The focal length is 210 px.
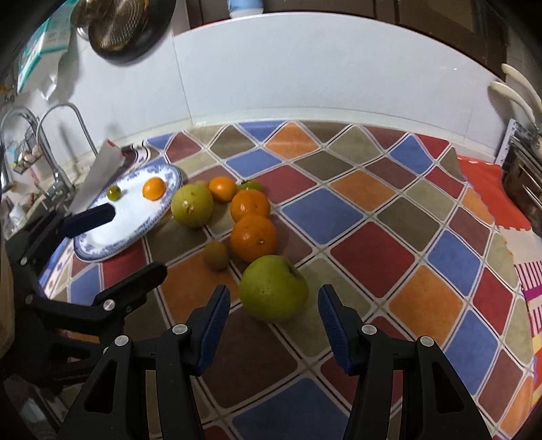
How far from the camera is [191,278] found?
18.9cm

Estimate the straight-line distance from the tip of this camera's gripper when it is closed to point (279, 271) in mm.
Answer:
13

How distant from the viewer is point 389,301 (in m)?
0.156

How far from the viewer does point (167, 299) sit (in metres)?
0.174

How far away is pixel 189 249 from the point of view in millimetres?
212

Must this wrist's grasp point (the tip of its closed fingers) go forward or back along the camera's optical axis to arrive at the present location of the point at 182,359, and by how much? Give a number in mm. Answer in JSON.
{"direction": "back", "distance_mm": 69}

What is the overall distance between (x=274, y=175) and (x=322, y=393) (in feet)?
0.869

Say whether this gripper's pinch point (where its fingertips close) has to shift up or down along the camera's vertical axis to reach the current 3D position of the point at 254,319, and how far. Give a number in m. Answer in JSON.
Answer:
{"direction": "down", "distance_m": 0.034}

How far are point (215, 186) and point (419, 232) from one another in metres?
0.249

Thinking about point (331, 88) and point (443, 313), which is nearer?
point (443, 313)

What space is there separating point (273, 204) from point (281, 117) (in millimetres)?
197

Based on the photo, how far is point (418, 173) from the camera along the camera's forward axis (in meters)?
0.277

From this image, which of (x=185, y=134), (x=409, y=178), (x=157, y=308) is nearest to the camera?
(x=157, y=308)

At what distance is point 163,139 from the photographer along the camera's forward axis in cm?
36.2

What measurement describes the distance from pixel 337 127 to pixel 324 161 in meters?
0.076

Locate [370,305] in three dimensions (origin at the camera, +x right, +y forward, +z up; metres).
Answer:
(0.082, 0.156, -0.062)

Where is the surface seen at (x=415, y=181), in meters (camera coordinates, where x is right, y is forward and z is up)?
(0.218, 0.263, 0.079)

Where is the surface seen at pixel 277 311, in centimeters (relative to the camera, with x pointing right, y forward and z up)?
(0.2, 13.0, -5.1)

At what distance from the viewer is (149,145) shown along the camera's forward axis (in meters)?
0.371

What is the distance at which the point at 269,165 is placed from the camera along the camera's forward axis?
307 millimetres

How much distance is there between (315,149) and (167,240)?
0.269 meters

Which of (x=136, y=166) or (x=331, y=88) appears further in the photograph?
(x=136, y=166)

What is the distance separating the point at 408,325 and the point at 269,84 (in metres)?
0.394

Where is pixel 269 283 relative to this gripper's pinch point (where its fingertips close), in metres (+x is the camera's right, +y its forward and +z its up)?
(-0.004, 0.002, 0.004)

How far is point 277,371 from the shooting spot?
0.426 feet

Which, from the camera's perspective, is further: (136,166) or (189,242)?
(136,166)

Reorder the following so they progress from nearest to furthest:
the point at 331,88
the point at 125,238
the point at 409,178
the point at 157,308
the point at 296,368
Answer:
the point at 296,368, the point at 157,308, the point at 125,238, the point at 409,178, the point at 331,88
